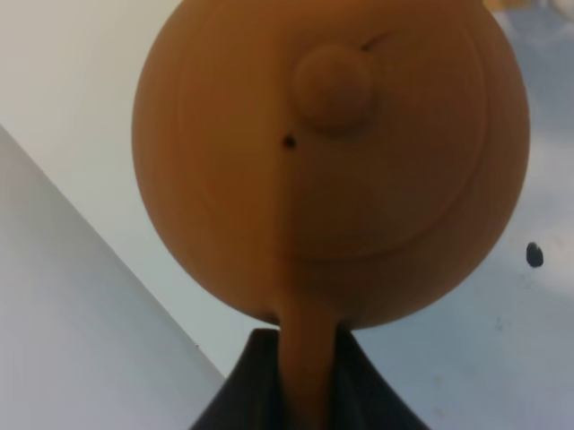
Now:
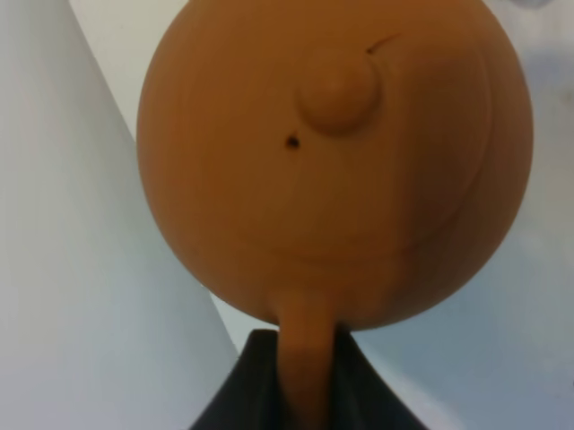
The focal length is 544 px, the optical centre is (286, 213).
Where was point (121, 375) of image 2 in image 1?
out of view
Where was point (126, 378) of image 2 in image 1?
out of view
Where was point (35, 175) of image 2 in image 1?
out of view
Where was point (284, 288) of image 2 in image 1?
moved
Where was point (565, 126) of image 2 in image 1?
out of view
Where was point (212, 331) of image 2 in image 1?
[57, 211]
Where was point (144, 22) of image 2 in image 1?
out of view
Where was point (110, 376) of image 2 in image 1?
out of view
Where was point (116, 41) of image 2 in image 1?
out of view
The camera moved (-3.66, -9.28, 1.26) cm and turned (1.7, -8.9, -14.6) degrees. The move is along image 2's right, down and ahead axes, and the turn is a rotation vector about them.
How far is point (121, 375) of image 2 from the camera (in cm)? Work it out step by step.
Match in image 1: out of view, so can't triangulate
Depth by eye ~ 34.5 cm
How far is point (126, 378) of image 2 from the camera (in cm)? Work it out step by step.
Match in image 1: out of view, so can't triangulate
Depth by eye ~ 34.6 cm
